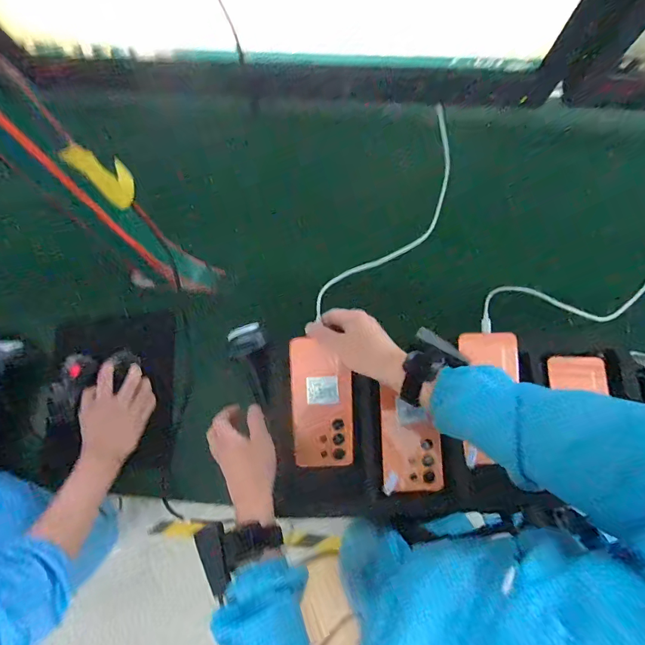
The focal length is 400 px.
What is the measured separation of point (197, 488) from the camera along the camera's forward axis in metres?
0.633

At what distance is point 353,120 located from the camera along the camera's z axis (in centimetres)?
50.3

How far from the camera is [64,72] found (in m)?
0.472

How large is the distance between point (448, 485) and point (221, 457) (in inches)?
11.45

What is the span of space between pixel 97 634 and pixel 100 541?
0.868m

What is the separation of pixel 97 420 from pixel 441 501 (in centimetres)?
49.6

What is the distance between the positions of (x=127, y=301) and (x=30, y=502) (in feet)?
1.048

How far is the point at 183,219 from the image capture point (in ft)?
2.013

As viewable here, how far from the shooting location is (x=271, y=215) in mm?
609

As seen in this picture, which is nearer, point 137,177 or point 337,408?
point 337,408

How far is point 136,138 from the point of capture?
548 mm

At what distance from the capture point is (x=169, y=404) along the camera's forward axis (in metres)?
0.648

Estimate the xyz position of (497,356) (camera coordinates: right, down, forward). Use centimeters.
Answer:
(23.4, 4.6, 53.2)

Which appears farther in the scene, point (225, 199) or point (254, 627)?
point (225, 199)

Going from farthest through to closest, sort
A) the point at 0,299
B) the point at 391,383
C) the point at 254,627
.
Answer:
the point at 0,299 > the point at 391,383 > the point at 254,627

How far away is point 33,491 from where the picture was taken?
57.0 centimetres

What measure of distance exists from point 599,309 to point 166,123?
0.650 m

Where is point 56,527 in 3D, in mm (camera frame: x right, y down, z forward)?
(-339, 261, 509)

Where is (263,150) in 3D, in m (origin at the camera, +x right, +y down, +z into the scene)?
(-0.082, -0.241, 0.559)

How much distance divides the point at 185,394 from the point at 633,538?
583 mm

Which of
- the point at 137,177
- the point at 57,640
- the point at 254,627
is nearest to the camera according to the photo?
the point at 254,627

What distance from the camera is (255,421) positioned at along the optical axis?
50.6 cm

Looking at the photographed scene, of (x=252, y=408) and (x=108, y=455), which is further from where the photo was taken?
(x=108, y=455)
